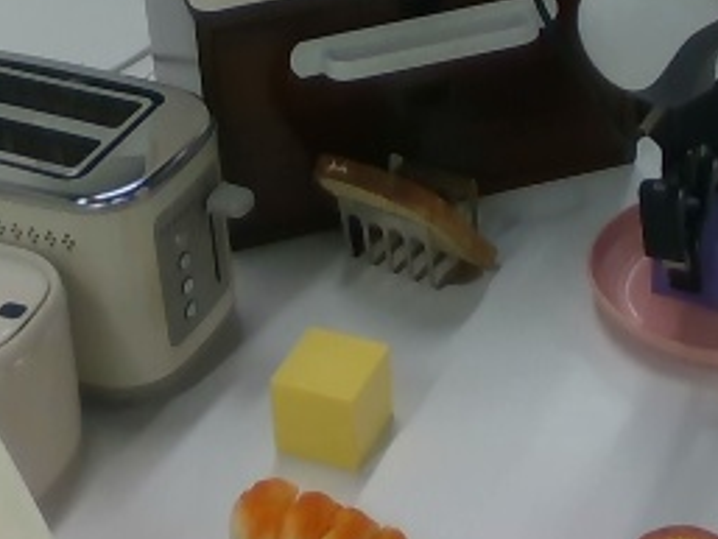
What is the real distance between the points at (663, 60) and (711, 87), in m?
0.179
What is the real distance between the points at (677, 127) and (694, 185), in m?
0.049
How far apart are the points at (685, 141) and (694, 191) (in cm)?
4.5
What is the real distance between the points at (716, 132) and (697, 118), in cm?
1.8
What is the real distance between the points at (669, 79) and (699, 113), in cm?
17.2
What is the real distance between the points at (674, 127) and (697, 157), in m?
0.033
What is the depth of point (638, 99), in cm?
114.5
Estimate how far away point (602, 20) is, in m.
0.963
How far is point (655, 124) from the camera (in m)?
1.138
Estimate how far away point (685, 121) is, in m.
1.122
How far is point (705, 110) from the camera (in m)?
1.115
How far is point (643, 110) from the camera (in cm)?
114.2
